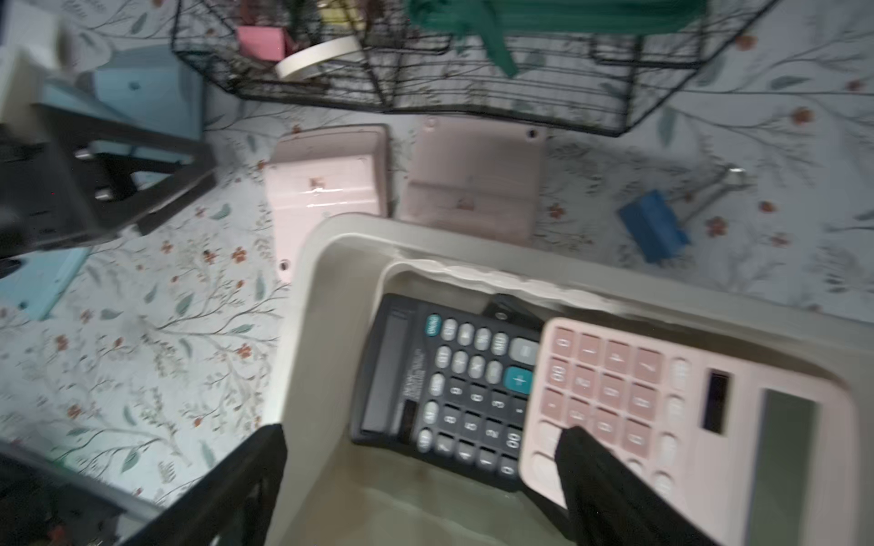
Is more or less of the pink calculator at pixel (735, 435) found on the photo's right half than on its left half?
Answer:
more
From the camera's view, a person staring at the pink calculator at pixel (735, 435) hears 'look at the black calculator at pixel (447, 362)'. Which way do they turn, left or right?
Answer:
left
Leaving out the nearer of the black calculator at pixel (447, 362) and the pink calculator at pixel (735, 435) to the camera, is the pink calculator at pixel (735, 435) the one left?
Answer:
no
